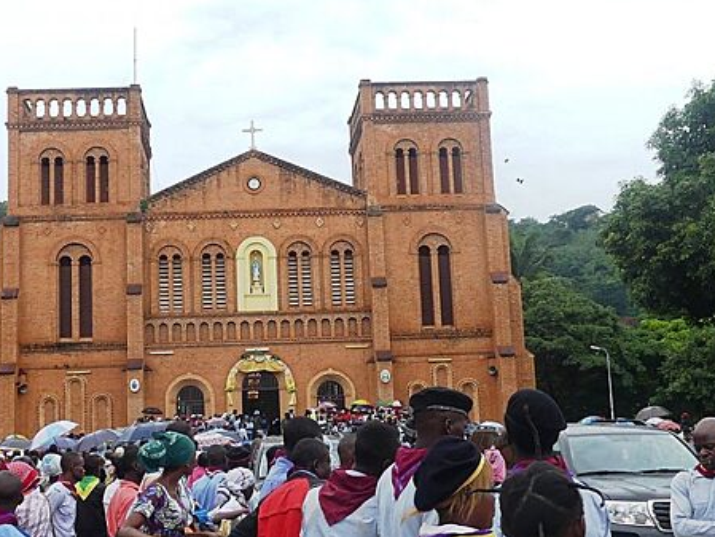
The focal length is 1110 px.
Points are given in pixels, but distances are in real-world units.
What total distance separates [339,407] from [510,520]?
3444cm

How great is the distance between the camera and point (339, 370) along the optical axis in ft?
126

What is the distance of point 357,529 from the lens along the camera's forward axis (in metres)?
4.61

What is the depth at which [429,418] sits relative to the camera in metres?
4.91

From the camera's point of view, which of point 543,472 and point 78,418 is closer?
point 543,472

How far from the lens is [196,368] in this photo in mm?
38015

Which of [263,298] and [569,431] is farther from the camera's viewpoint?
[263,298]

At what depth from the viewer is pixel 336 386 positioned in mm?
38471

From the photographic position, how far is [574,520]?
3.31 m

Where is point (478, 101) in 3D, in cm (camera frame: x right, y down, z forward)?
(432, -599, 4003)

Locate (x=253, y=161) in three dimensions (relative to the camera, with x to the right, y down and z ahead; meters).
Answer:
(-3.68, -3.80, 39.34)

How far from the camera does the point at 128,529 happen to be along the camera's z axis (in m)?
5.67

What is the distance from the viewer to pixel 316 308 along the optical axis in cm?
3870

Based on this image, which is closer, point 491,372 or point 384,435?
point 384,435

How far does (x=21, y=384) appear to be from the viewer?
1474 inches

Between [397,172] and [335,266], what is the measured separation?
4038mm

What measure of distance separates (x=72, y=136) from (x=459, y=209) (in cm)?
1393

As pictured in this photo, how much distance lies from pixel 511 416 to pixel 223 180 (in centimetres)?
3518

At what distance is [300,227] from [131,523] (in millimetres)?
33617

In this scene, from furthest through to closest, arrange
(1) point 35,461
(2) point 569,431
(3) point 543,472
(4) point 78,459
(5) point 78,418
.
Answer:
1. (5) point 78,418
2. (1) point 35,461
3. (2) point 569,431
4. (4) point 78,459
5. (3) point 543,472

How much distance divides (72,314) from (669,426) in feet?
88.9

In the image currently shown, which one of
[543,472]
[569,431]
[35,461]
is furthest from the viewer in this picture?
[35,461]

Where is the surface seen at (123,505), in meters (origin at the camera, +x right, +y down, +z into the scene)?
(-1.38, 1.40, 6.51)
